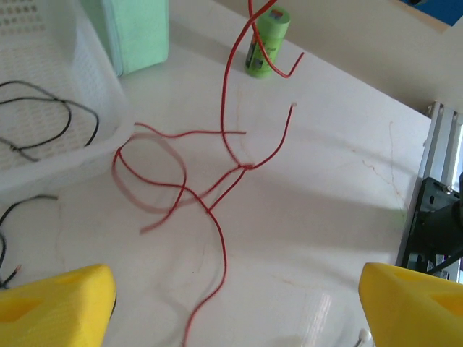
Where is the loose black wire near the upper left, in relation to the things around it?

It is in the white plastic basket.

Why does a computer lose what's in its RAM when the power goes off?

Ordinary RAM is volatile, so it needs constant power to keep its data.

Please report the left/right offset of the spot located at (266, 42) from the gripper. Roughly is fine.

50 mm to the right

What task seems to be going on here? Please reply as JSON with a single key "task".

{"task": "sorting or picking up loose wires"}

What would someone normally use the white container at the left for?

Holding and storing small items

